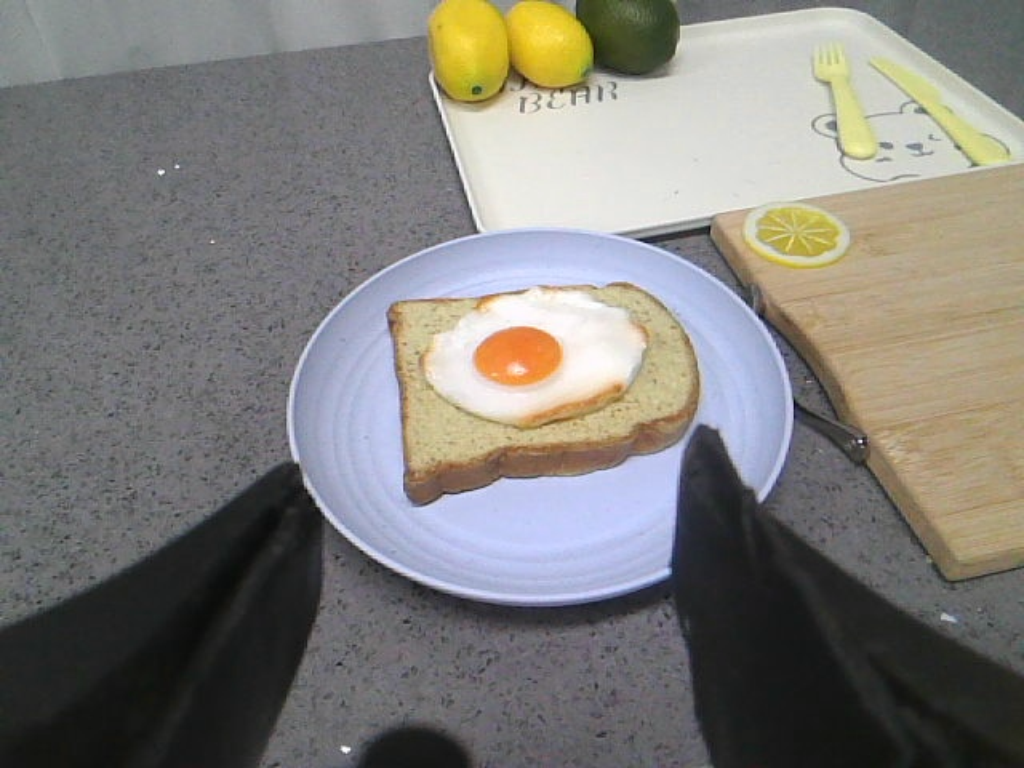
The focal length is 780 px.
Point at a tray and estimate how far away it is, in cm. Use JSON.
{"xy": [706, 136], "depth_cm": 56.4}
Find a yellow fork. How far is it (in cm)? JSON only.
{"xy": [858, 143], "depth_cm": 53.4}
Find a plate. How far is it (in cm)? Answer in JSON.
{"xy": [588, 536], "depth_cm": 33.3}
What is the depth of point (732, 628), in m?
0.096
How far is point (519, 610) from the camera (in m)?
0.316
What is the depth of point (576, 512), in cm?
34.2
